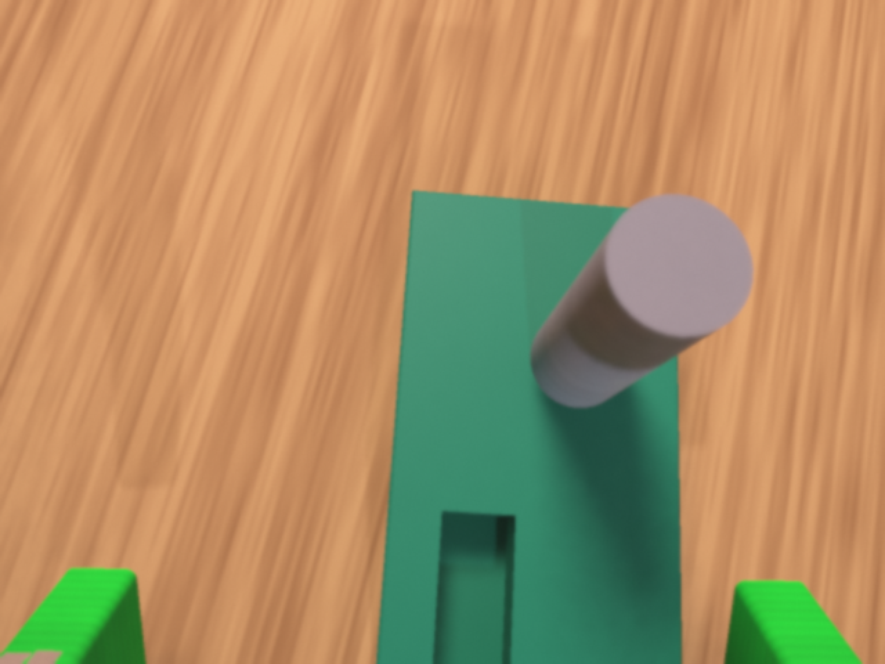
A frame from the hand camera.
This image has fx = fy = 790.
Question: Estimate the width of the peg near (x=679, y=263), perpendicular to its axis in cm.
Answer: 1.6 cm

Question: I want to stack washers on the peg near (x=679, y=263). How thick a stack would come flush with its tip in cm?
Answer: 4.9 cm

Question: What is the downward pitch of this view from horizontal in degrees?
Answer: 75 degrees

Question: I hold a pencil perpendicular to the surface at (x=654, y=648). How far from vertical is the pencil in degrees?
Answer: 0 degrees

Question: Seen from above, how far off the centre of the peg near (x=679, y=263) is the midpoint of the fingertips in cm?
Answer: 4.8 cm

